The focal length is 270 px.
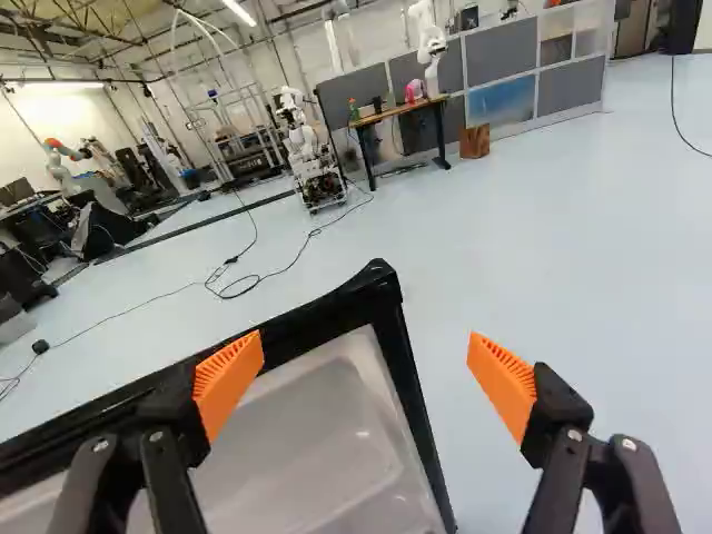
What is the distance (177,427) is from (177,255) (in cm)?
367.1

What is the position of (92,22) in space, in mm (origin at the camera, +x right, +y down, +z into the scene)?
(-5838, -5459, 5204)

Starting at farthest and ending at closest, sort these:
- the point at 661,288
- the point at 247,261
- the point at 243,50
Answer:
the point at 243,50 → the point at 247,261 → the point at 661,288

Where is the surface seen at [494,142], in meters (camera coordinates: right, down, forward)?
(1.676, -1.796, 3.479)

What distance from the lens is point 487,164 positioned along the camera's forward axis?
2.872 m

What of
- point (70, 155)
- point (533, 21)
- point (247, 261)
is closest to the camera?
point (247, 261)

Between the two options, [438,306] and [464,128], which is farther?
[464,128]

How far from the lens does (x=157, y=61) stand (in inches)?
243.50

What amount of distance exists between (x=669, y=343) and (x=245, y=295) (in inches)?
85.70

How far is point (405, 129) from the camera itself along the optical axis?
3.306 meters

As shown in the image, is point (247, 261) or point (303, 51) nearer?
point (247, 261)

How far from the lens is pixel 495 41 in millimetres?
2942

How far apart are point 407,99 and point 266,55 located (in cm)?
515.2

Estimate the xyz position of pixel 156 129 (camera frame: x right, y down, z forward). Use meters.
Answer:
(-5.797, -4.112, 7.153)

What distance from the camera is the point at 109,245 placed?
3.966 meters

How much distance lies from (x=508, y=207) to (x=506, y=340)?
129.2 cm

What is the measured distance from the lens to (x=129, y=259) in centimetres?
343.7

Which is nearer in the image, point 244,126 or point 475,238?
point 475,238

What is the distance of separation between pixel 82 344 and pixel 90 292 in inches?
51.34

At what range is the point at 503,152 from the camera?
9.982ft

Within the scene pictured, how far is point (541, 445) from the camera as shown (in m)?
0.109

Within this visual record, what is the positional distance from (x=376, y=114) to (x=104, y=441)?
3.431m

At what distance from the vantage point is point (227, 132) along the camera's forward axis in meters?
6.328
